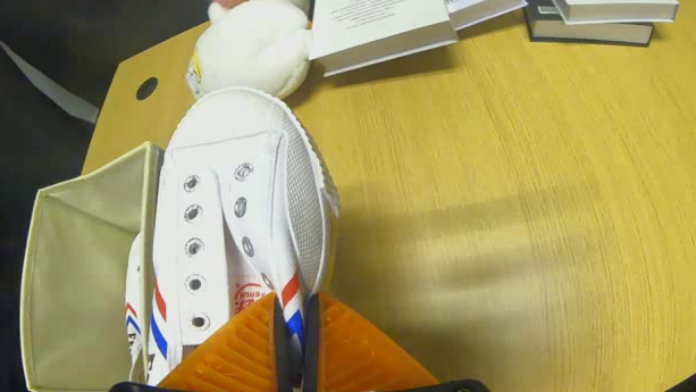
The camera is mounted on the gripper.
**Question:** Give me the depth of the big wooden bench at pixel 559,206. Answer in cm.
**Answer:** I'd say 47.2 cm.

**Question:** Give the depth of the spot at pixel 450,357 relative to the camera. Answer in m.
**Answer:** 0.458 m.

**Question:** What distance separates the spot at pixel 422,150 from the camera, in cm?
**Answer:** That's 56.8 cm.

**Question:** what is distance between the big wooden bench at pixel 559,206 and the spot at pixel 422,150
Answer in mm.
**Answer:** They're about 232 mm apart.

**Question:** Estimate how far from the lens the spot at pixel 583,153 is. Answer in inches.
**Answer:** The spot at pixel 583,153 sits about 18.8 in away.

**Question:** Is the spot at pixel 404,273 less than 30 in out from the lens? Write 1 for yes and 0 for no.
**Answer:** 1

